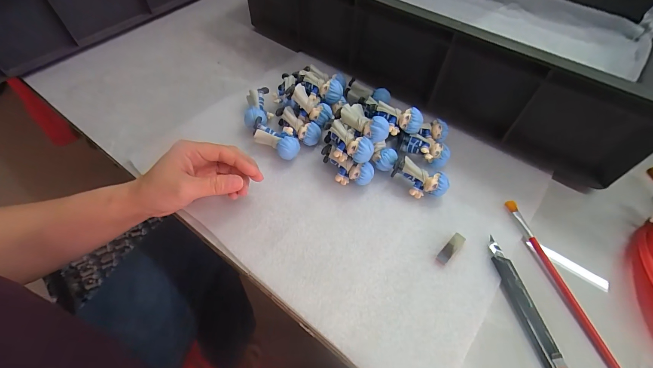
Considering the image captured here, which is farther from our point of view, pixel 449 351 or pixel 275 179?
pixel 275 179

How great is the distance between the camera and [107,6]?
529mm

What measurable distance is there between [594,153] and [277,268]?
1.205 feet

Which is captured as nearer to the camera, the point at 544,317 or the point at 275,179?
the point at 544,317

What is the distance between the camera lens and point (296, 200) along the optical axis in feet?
1.104

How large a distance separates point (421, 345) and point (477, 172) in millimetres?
217

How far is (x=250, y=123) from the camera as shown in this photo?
1.245ft

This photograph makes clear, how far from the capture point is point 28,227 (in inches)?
11.06

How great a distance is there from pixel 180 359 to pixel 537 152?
59.6 centimetres

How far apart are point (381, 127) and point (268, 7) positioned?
1.066 feet

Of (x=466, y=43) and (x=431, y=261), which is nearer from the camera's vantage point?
(x=431, y=261)

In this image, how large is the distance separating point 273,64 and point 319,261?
0.339 m

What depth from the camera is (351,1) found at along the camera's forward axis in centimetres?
38.2

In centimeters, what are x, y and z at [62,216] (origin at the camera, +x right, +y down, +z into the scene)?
(-25.1, 3.1, 28.6)

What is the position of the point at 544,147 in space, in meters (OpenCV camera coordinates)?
(0.262, -0.044, 0.363)

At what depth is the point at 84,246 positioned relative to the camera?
11.81 inches

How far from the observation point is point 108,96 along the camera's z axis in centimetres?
43.0

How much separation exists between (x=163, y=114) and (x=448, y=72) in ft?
1.263

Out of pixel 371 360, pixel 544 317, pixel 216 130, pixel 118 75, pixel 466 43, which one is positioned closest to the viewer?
pixel 371 360

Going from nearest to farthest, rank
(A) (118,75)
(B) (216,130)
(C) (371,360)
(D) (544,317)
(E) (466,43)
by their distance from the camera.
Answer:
(C) (371,360) < (D) (544,317) < (E) (466,43) < (B) (216,130) < (A) (118,75)

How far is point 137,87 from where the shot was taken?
1.476ft

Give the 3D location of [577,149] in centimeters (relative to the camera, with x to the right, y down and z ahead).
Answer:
(28.7, -3.9, 34.5)

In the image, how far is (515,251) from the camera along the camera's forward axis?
0.306 meters
